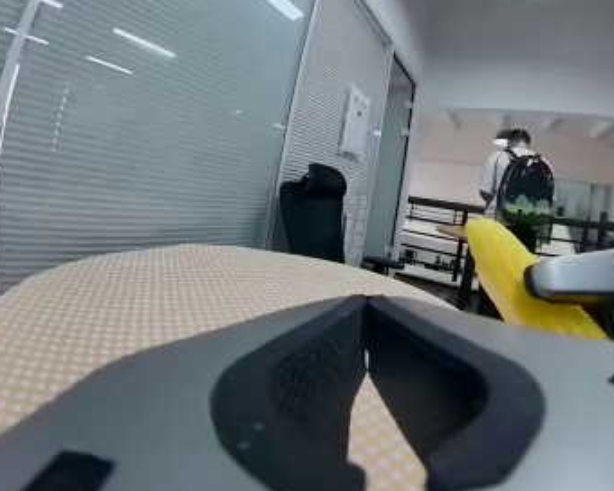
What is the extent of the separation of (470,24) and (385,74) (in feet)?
5.262

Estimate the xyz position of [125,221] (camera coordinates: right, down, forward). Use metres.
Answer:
(-0.580, -0.050, 0.828)

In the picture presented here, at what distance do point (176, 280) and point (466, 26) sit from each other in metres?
3.589

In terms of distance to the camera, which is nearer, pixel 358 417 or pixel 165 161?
pixel 358 417

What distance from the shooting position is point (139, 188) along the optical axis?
32.72 inches

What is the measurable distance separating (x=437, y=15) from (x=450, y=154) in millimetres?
1864

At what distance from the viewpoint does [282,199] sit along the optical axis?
1196mm

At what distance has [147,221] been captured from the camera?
88.6 centimetres

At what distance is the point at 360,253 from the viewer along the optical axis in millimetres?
2236

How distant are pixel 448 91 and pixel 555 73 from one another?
1208 mm

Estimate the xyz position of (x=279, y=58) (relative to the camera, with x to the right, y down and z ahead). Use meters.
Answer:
(-0.157, -0.834, 1.056)

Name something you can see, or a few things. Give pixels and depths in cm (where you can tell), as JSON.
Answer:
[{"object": "backpack", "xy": [520, 190]}, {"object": "corn cob", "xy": [524, 280], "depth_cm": 14.3}]

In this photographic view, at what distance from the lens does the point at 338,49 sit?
1.347m

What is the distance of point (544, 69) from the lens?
1.752 meters

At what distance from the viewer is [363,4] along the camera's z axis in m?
1.374

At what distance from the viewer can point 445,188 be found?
11.124ft

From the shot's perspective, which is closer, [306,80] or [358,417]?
[358,417]

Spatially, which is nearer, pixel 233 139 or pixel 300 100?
pixel 233 139
